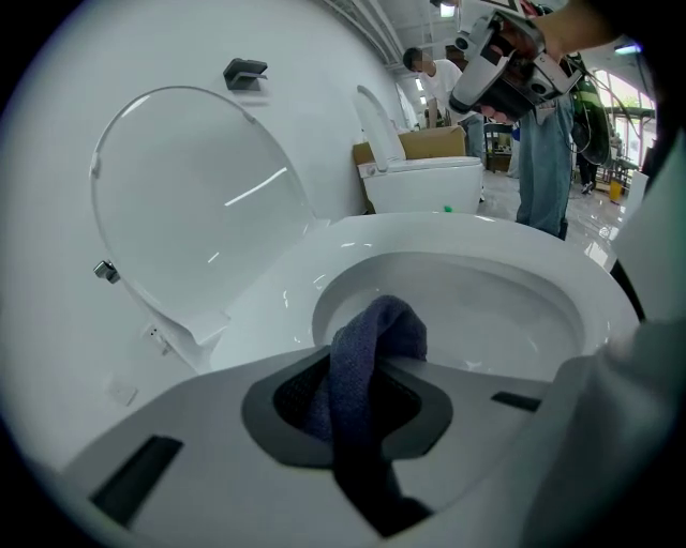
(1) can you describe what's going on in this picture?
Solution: a gripper is holding a dark cloth over a white toilet with its lid up, seen through a fisheye lens. behind it there's another toilet, a cardboard box and a couple of people in a bright room with a shiny floor. a hand is also holding some kind of grey and black device near the top right.
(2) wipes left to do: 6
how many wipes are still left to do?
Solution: there are 6 wipes left to do.
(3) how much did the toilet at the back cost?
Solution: can't tell its price from a photo.
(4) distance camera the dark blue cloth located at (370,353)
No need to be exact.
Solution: About 8 cm.
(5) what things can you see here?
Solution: two toilets, a dark cloth, a gripper, a cardboard box, a handheld device, a wall-mounted fitting and some people.
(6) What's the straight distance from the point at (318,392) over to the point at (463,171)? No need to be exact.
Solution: About 95 cm.
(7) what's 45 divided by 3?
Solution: it's 15
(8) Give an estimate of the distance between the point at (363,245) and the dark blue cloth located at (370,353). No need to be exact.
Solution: About 19 cm.
